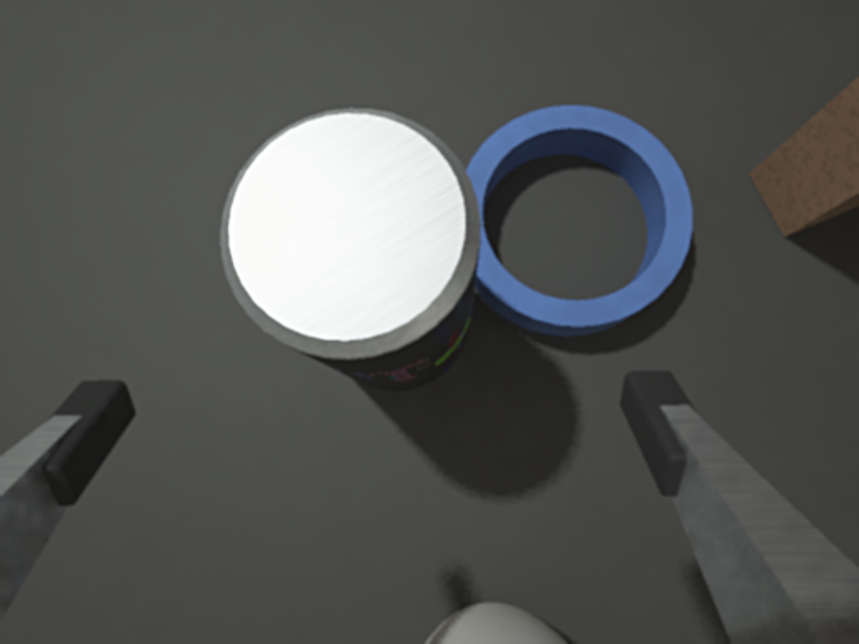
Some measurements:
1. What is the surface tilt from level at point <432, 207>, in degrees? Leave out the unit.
0
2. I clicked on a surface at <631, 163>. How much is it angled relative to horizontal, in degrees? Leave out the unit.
90
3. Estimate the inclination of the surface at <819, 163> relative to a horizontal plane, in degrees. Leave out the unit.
90
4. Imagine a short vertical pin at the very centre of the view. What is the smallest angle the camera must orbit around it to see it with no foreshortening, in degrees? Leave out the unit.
79
